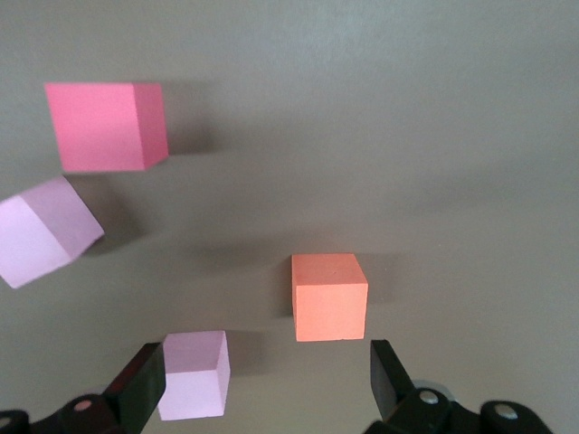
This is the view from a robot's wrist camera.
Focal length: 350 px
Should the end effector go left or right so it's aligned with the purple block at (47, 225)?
Left.

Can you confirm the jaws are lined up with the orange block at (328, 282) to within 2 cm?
No.

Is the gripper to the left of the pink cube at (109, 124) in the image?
No.

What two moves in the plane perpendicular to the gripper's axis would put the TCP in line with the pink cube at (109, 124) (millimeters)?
Left: 114 mm; up: 115 mm.

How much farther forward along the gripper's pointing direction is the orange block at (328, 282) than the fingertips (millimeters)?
About 139 mm.

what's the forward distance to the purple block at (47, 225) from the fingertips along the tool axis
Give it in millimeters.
About 113 mm.

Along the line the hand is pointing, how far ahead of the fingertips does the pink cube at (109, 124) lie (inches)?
About 3.6 in.

